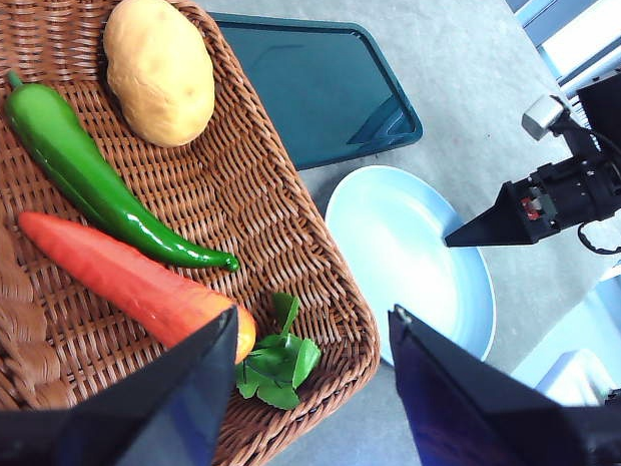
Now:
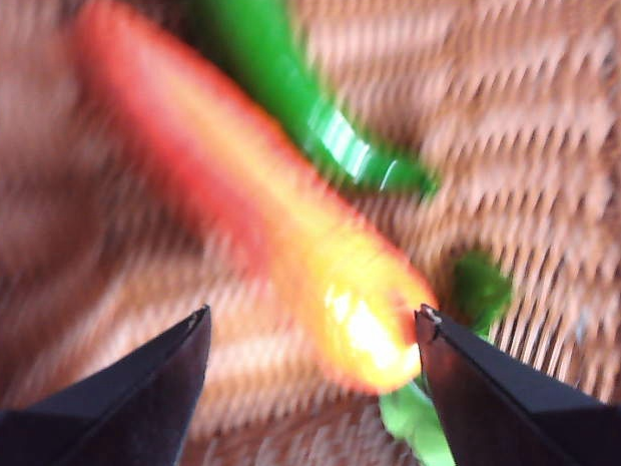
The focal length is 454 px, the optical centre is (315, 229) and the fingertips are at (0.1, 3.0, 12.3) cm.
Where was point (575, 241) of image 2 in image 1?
[310, 268]
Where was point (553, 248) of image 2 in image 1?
[303, 277]
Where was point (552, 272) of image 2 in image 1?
[308, 288]
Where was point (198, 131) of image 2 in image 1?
[93, 256]
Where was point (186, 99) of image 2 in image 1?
[85, 247]
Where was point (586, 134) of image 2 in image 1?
[290, 219]
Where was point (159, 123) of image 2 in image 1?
[73, 257]
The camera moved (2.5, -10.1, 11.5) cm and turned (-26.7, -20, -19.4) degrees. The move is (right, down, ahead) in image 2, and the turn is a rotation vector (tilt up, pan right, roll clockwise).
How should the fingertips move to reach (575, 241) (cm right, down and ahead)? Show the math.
In image 1: (310, 268)
Lens distortion: small
Corrected for the turn = (310, 268) rotated by (26.7, 20, 19.4) degrees = (505, 71)
Disparity in y = 71 - 241 = -170 px
Pixels from centre = 71 - 229 = -158 px
Depth = (focal length * move down - pixels from centre * move ahead) / disparity = (454 * (-10.1) - (-158) * 11.5) / (-170) = (-4585.4 - (-1817)) / (-170) = -2768.4 / (-170) = 16.3 cm
Right of the camera = (x - centre x) * depth / focal length = (575 - 315) * 16.3 / 454 = 9.3 cm
Down from the camera = (y - centre y) * depth / focal length = (241 - 229) * 16.3 / 454 = 0.4 cm
Offset = (right, down, depth) - fingertips = (9.3, 0.4, 16.3) - (0.1, 3.0, 12.3) = (9.2, -2.6, 4.0) cm
Between the fingers? no
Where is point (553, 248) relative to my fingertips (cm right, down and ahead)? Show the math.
In image 1: (303, 277)
Lens distortion: small
Corrected for the turn = (303, 277) rotated by (26.7, 20, 19.4) degrees = (493, 79)
Disparity in y = 79 - 248 = -169 px
Pixels from centre = 79 - 229 = -150 px
Depth = (focal length * move down - pixels from centre * move ahead) / disparity = (454 * (-10.1) - (-150) * 11.5) / (-169) = (-4585.4 - (-1725)) / (-169) = -2860.4 / (-169) = 16.9 cm
Right of the camera = (x - centre x) * depth / focal length = (553 - 315) * 16.9 / 454 = 8.9 cm
Down from the camera = (y - centre y) * depth / focal length = (248 - 229) * 16.9 / 454 = 0.7 cm
Offset = (right, down, depth) - fingertips = (8.9, 0.7, 16.9) - (0.1, 3.0, 12.3) = (8.8, -2.3, 4.6) cm
Between the fingers? no
